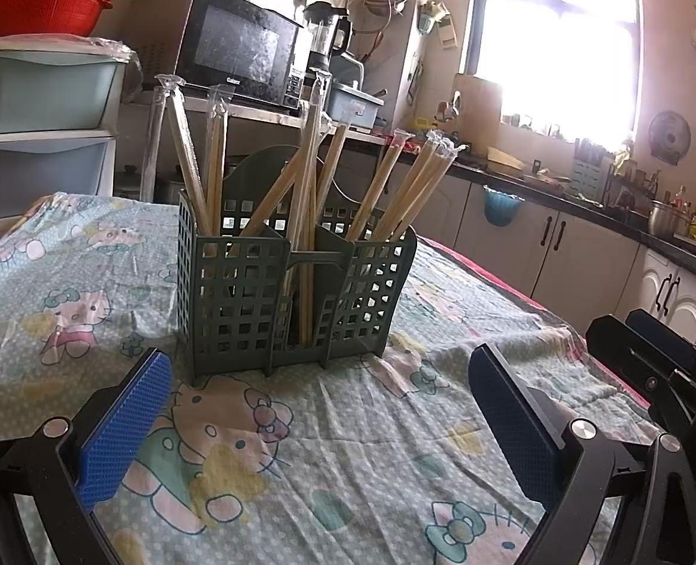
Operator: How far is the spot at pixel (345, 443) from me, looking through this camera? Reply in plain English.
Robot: The spot at pixel (345, 443) lies at roughly 217 millimetres from the camera.
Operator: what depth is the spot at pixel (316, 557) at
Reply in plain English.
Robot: The spot at pixel (316, 557) lies at roughly 139 millimetres from the camera.
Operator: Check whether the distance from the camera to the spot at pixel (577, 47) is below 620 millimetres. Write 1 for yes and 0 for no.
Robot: 0
